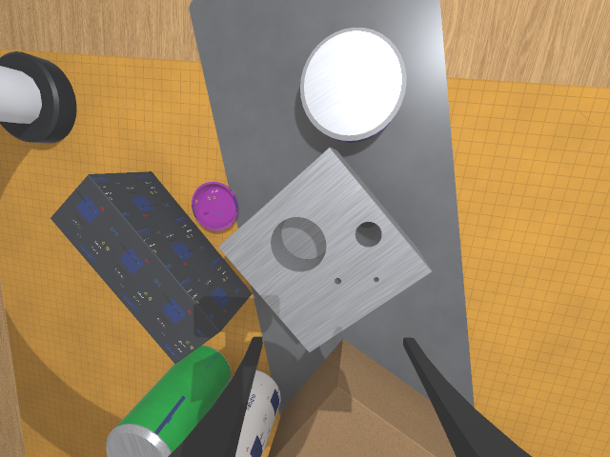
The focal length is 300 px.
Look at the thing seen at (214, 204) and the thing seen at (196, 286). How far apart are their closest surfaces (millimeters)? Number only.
13
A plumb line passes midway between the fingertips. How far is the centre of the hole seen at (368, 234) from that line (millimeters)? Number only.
29
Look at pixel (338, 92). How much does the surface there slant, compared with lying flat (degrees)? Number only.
0
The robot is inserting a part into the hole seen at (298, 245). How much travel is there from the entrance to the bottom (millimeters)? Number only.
34
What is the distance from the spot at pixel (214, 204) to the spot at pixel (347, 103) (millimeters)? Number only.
168
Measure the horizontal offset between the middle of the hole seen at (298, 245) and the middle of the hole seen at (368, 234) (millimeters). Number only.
56
